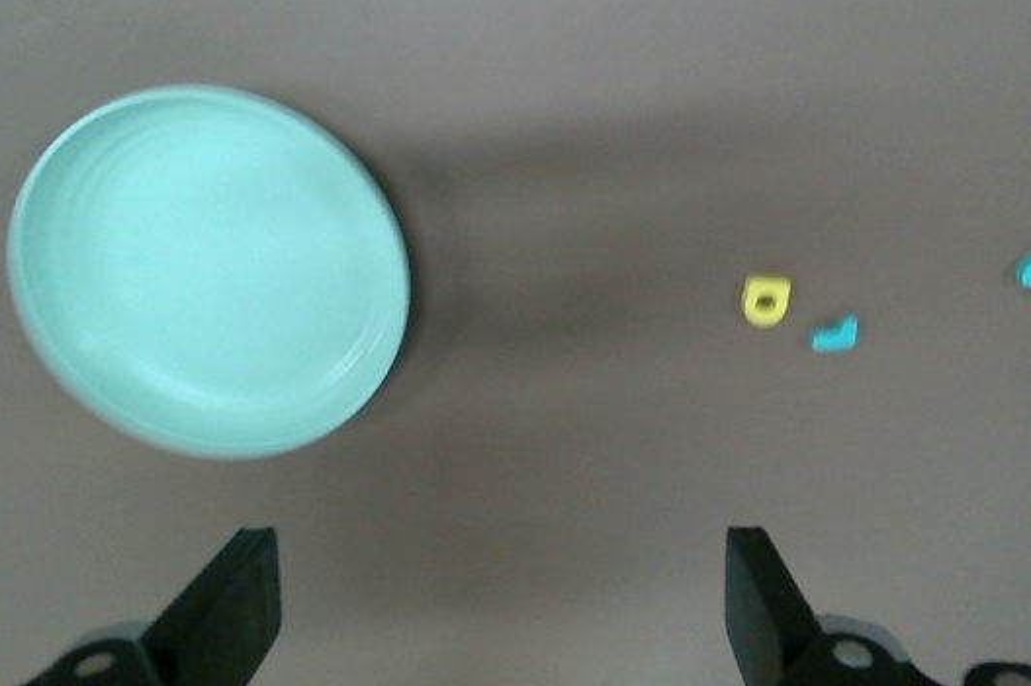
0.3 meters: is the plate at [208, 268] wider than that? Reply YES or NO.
NO
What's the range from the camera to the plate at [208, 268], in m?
0.401
